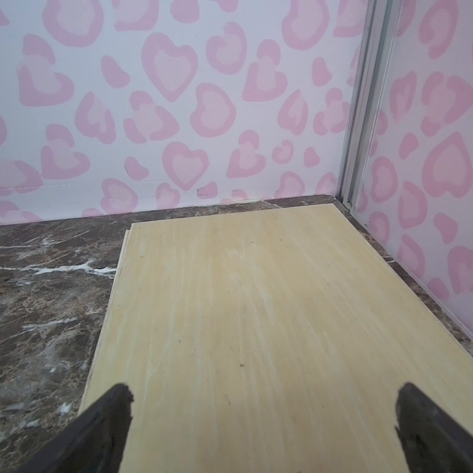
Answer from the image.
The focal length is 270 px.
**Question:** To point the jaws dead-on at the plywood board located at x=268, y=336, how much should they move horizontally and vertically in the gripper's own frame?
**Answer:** Right by 0.2 inches, then down by 3.4 inches.

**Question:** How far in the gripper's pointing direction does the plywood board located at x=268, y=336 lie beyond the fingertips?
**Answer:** About 4.6 inches.

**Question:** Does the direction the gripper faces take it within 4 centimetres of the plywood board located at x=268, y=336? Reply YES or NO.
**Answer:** NO.

